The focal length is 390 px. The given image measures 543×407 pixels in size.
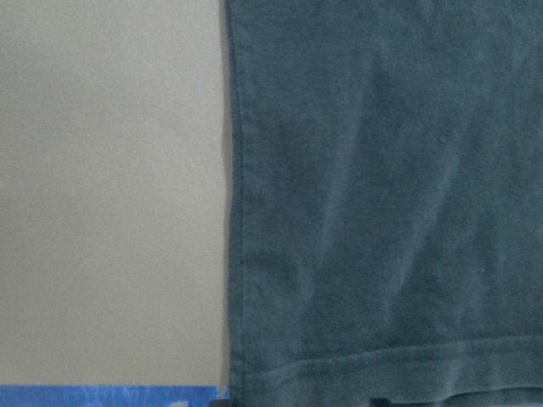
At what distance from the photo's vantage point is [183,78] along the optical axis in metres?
0.167

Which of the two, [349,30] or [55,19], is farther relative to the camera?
[349,30]

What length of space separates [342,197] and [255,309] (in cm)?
6.1

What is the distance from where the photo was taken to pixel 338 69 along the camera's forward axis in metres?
0.178

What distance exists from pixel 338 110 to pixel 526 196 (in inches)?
4.02

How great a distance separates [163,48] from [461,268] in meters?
0.164

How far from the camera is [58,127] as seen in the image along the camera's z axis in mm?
157

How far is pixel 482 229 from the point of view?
0.185 meters

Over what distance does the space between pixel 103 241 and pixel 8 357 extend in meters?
0.054

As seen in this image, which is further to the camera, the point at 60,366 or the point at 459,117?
the point at 459,117

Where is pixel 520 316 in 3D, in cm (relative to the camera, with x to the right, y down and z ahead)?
(11.6, 5.2, 18.4)

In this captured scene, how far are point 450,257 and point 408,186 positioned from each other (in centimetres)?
3.8

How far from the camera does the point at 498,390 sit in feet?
0.590

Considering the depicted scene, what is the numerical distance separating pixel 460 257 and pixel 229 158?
11.4cm

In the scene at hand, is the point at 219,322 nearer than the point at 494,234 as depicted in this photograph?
Yes

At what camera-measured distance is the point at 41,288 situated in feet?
0.493

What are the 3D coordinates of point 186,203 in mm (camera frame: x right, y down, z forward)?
(-35, -1, 162)

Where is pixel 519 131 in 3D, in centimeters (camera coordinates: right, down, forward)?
(12.1, -3.6, 19.3)

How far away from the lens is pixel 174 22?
0.552 feet

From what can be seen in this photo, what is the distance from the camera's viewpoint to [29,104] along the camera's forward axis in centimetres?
15.6

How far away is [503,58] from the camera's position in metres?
0.195
